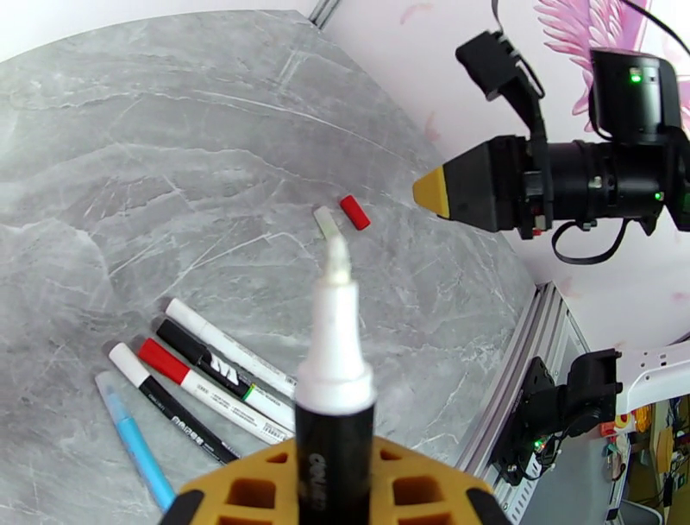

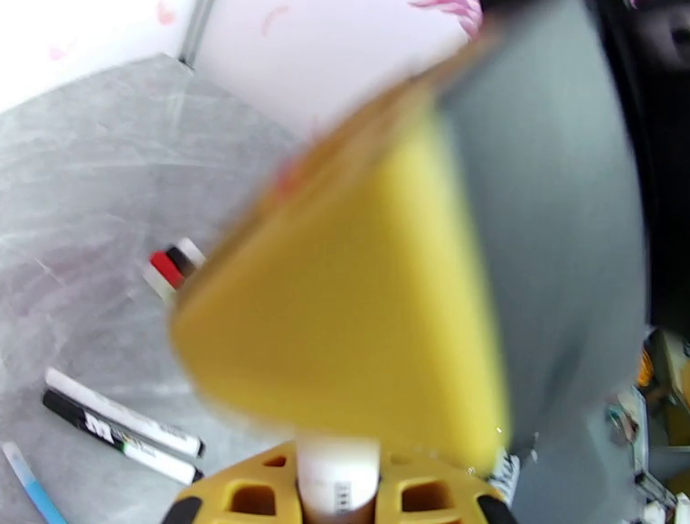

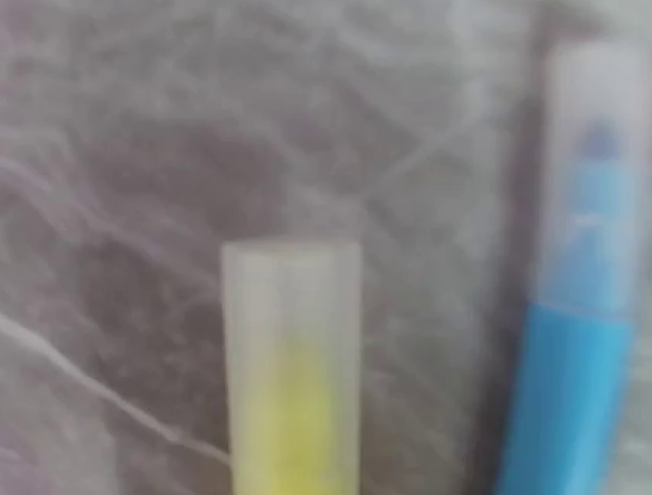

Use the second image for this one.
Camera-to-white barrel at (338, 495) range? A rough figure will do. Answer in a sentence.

The scene depth at the white barrel at (338, 495) is 2 inches.

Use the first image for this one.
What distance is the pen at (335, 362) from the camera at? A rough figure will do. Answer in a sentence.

The picture puts the pen at (335, 362) at a depth of 2 inches.

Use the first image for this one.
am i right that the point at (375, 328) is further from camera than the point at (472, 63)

yes

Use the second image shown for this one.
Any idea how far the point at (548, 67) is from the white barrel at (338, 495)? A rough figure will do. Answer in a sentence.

The point at (548, 67) and the white barrel at (338, 495) are 3 inches apart.

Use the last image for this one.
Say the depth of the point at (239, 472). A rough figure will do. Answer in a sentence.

The point at (239, 472) lies at roughly 3 inches from the camera.

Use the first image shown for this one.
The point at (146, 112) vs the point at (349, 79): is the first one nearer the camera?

yes

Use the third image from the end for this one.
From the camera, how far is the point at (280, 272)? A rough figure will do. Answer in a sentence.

From the lens, the point at (280, 272) is about 13 inches away.

